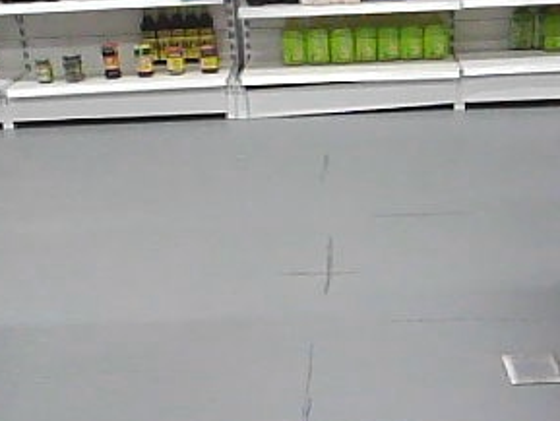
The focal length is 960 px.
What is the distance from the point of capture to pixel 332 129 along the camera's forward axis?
380.9cm

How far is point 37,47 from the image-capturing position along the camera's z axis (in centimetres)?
435.1

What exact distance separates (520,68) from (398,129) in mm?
614

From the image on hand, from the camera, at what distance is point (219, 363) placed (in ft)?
6.931

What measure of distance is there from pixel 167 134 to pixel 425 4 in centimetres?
116.9

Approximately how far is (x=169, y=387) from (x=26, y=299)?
64.5 centimetres

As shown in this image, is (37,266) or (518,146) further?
(518,146)

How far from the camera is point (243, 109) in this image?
403.7 centimetres

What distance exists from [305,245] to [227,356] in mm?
642

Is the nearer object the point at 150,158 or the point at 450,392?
the point at 450,392

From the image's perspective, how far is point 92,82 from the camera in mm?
4127

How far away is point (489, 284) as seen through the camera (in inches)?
94.60

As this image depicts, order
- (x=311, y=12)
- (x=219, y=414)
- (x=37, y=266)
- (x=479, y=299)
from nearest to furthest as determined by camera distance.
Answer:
(x=219, y=414), (x=479, y=299), (x=37, y=266), (x=311, y=12)

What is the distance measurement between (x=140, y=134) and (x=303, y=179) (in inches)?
37.11

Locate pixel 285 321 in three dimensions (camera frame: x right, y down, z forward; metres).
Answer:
(0.013, 0.266, 2.290)

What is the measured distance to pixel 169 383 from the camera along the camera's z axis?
2056 millimetres

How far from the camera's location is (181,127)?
398.0 centimetres

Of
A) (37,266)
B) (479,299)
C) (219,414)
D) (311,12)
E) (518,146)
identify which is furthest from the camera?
(311,12)

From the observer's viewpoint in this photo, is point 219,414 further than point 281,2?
No

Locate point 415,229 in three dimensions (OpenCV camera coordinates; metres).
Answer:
(0.393, 0.056, 2.769)

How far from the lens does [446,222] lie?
2816 millimetres

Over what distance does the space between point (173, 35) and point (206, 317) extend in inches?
80.28

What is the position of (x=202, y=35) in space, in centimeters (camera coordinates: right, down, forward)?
(-32.3, -72.9, 410.8)
